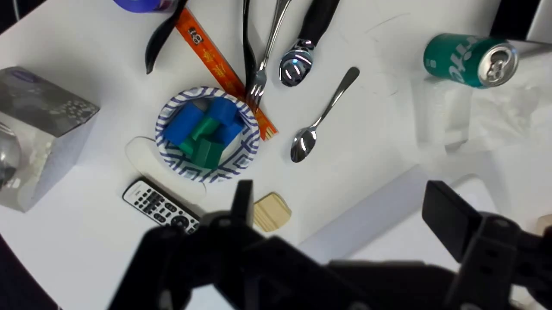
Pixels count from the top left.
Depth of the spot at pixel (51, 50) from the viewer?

Approximately 0.426 metres

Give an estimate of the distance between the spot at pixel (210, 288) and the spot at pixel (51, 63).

Approximately 0.477 metres

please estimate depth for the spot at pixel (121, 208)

Approximately 0.539 metres

